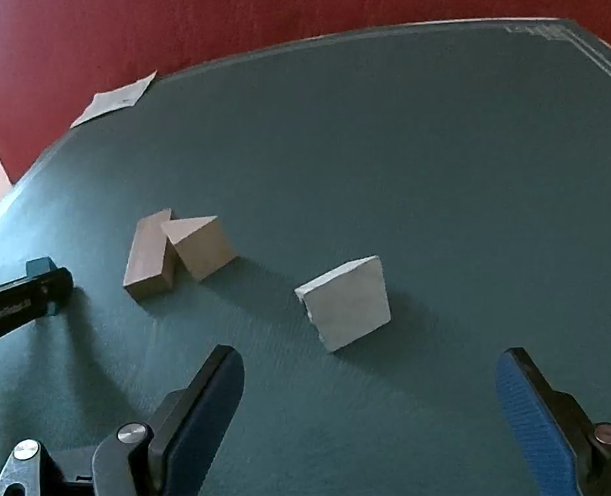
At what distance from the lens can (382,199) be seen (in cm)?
22.3

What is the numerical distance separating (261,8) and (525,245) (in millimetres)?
529

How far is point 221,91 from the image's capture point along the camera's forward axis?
42.9 centimetres

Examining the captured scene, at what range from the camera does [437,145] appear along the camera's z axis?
9.76 inches

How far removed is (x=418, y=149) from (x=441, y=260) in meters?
0.10

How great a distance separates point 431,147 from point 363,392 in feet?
0.55

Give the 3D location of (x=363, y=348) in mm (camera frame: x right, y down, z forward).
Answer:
(23, 41, 159)

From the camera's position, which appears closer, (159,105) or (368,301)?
(368,301)

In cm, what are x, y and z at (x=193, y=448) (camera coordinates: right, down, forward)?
(-2.6, 4.4, 7.9)

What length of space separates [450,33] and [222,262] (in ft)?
1.29

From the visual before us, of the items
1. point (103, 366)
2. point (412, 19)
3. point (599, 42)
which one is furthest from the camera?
point (412, 19)

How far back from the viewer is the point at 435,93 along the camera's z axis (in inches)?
11.94

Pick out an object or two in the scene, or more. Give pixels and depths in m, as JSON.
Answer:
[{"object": "white block", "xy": [347, 301], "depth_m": 0.144}, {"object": "blue block", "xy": [38, 265], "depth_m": 0.229}]

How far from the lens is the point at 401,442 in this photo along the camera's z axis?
127 mm

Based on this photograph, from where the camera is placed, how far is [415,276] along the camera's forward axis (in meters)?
0.18

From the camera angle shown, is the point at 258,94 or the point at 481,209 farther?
the point at 258,94

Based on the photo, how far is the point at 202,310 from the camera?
0.642ft

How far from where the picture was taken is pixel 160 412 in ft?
0.27
